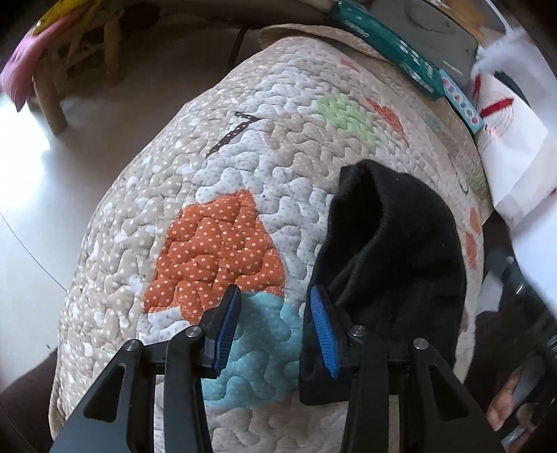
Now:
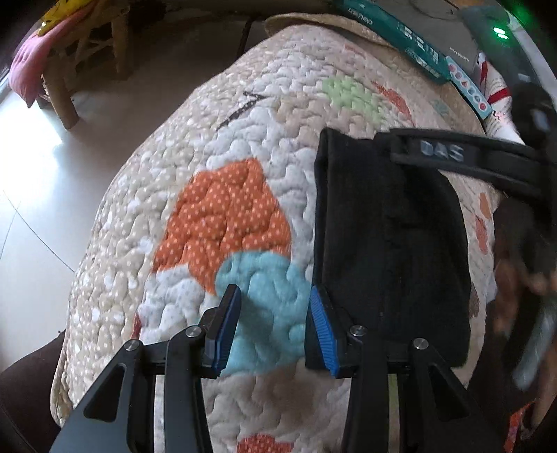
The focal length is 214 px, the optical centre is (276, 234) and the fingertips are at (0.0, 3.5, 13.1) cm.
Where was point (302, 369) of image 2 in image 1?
[297, 403]
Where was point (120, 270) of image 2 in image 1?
[110, 308]
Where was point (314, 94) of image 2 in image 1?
[309, 115]
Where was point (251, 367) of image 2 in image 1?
[247, 402]
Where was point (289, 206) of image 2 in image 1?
[282, 243]
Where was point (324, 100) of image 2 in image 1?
[319, 122]
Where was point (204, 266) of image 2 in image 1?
[197, 309]
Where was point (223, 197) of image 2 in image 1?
[214, 234]
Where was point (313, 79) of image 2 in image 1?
[308, 99]
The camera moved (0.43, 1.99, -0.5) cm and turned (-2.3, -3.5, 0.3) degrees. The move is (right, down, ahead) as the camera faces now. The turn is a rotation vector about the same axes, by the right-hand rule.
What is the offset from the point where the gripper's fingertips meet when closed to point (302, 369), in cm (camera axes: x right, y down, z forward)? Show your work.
In image 1: (297, 403)
Lens distortion: too large to triangulate
Estimated depth ≈ 12.4 cm
Right of the camera ≈ 1.8 cm
Down from the camera ≈ 9.2 cm
From the fingertips = (right, down, depth) − fingertips = (1.8, 9.2, 12.4) − (0.0, 3.5, 13.1) = (1.8, 5.7, -0.7) cm
If I closed now, would that point be between the fingertips? no
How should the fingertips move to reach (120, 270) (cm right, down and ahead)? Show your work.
In image 1: (110, 308)
Lens distortion: too large to triangulate
Estimated depth ≈ 11.5 cm
Right of the camera ≈ -10.6 cm
Down from the camera ≈ 2.5 cm
From the fingertips = (right, down, depth) − fingertips = (-10.6, 2.5, 11.5) − (0.0, 3.5, 13.1) = (-10.6, -1.0, -1.6) cm
If I closed now, would that point be between the fingertips? no
